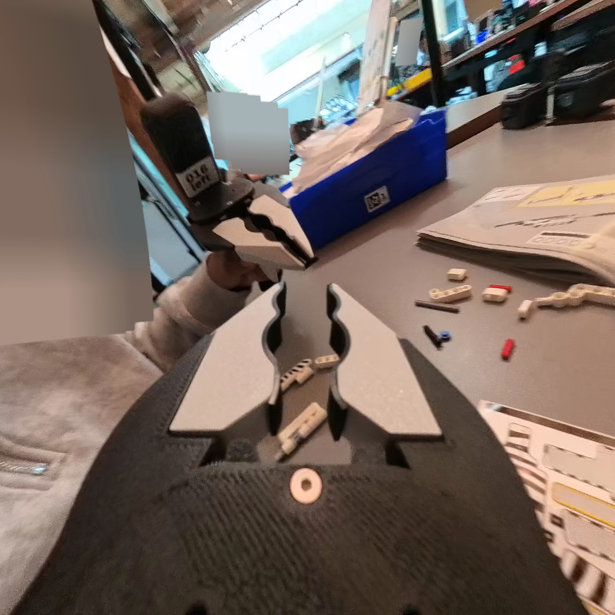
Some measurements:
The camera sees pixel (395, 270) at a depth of 0.309 m.
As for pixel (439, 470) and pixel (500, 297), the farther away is pixel (500, 297).
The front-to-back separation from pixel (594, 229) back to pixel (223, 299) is 0.142 m.
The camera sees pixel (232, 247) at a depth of 0.219 m.
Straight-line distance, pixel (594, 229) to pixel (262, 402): 0.270 m.
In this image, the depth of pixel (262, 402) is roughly 0.070 m.
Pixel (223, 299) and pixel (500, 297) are 0.292 m apart.
